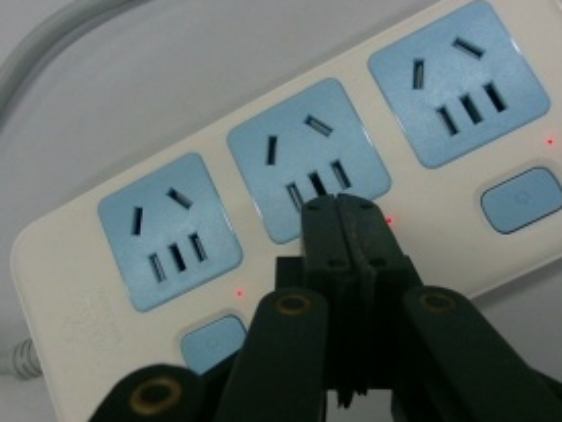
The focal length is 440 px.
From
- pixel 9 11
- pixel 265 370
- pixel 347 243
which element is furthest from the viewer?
pixel 9 11

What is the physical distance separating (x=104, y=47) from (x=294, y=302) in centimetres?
14.3

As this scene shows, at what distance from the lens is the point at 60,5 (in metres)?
0.178

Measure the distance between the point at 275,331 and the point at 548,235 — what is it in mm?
74

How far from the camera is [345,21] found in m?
0.149

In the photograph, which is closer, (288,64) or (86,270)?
(86,270)

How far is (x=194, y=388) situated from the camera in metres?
0.057

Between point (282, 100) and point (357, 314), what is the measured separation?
0.214 ft

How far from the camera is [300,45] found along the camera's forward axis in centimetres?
15.2

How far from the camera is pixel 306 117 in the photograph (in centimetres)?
11.6

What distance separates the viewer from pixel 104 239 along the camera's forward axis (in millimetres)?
126

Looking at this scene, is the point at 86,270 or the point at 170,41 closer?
the point at 86,270

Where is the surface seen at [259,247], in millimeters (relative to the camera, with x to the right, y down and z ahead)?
(-5, 9, 115)

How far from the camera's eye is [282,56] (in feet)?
0.502

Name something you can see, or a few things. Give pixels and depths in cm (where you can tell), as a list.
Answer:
- small red indicator light (389, 221)
- blue switch button (522, 198): 10.2 cm

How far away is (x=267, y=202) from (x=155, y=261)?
0.115ft

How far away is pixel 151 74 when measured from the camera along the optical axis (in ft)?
0.538

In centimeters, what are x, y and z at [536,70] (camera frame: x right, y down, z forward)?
(6.3, -3.4, 10.4)
